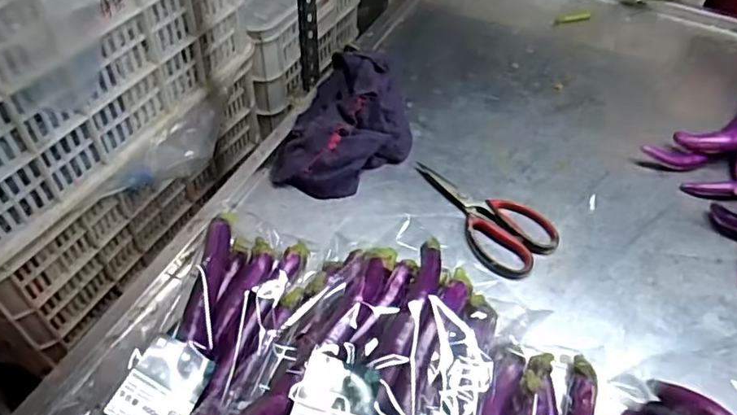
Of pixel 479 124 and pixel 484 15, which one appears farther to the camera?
pixel 484 15

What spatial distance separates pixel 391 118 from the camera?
0.761 metres

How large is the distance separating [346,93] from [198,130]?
0.286 m

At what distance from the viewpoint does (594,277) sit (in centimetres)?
64.2

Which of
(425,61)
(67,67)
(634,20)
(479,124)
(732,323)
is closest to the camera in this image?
(732,323)

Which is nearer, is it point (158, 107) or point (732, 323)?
point (732, 323)

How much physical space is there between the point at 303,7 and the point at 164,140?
0.982ft

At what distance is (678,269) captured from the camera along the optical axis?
65.2 cm

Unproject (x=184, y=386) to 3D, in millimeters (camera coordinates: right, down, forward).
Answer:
(-160, 155, 495)

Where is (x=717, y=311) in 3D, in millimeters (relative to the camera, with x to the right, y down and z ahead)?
(371, 110, 620)

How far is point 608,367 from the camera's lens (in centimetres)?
57.4

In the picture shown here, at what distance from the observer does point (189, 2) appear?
85.0 centimetres

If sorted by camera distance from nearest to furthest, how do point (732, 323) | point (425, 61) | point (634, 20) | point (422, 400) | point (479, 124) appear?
1. point (422, 400)
2. point (732, 323)
3. point (479, 124)
4. point (425, 61)
5. point (634, 20)

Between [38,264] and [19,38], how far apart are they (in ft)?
1.094

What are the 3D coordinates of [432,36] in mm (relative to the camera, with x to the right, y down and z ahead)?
(106, -286, 942)

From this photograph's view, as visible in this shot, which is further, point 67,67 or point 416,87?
point 416,87

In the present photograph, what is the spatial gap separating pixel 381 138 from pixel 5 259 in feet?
1.706

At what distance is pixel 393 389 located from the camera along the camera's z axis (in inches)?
18.53

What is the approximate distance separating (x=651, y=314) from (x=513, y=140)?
0.283m

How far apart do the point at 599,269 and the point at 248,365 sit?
0.396 metres

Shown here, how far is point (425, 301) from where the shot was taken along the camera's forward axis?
0.507 metres

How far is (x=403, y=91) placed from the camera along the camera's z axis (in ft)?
2.736

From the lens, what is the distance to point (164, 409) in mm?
476
